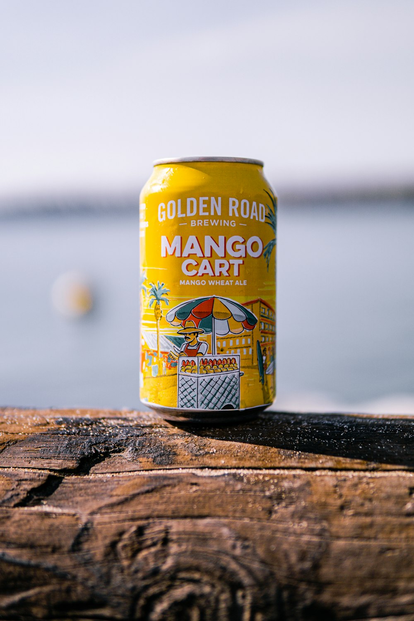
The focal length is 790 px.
Straight-line distance, the can lid at column 207, row 160 to the yellow beer can at column 208, row 289: 6 centimetres.
Measured from the camera, the can lid at column 207, row 160 is 38 centimetres away.
Depth comparison of pixel column 60, row 487 and pixel column 251, row 406: the farther is pixel column 251, row 406.
In this image, the depth of the yellow beer can at column 208, row 289 is roughly 37 centimetres.
Measured point to point, pixel column 150, row 239 and pixel column 251, row 406 are 9 centimetres apart.
The camera is separated from pixel column 207, row 206 by 37 centimetres.
